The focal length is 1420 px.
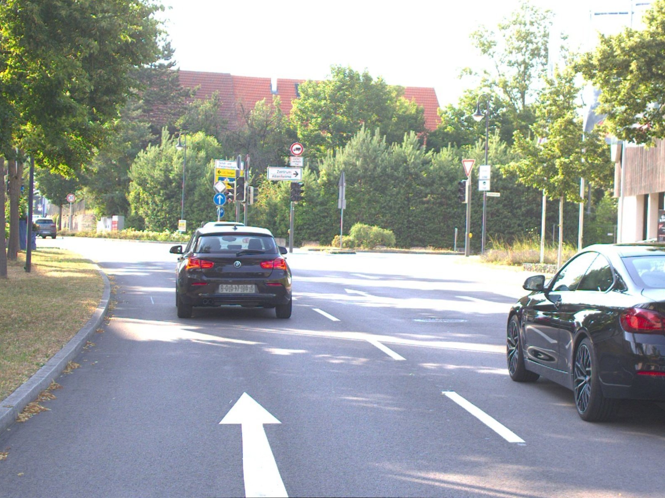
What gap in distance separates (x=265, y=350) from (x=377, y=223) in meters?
57.8

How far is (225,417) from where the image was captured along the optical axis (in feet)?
36.1

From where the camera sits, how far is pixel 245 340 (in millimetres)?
18008

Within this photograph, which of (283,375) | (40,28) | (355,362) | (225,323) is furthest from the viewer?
(225,323)

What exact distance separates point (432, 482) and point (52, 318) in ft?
38.5

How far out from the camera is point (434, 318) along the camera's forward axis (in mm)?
23014

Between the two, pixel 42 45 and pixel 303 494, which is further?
pixel 42 45

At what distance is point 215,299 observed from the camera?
2128 cm

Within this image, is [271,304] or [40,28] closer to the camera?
[40,28]

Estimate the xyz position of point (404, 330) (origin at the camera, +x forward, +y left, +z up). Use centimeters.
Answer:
(2036, -102, -116)

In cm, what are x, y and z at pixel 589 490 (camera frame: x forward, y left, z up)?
(827, -148, -139)

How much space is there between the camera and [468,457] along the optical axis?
9.40 meters

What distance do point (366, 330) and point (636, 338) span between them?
411 inches

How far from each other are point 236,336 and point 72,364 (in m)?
4.93

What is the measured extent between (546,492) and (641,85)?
18.2 metres

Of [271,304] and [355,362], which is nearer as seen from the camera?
[355,362]

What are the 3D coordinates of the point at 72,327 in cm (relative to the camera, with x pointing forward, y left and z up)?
(1774, 324, -98)

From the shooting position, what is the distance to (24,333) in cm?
1683

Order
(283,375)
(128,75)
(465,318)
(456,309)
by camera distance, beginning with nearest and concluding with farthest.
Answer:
(283,375), (465,318), (456,309), (128,75)

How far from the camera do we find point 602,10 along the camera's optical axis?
42.6 meters

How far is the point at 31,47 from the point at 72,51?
1.72 ft

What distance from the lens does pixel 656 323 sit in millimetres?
10051

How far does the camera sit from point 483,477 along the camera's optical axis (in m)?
8.63
